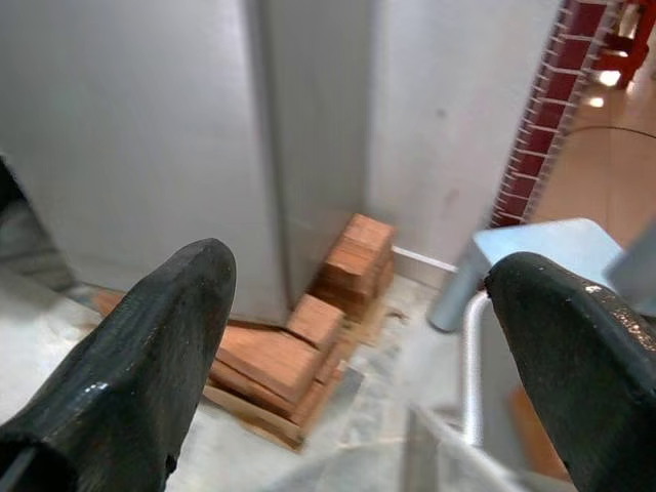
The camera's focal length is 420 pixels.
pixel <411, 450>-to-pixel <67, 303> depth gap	31 centimeters
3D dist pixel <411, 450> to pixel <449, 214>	51 centimeters
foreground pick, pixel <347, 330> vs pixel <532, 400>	pixel <532, 400>
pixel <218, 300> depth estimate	9 centimeters
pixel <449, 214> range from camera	96 centimeters
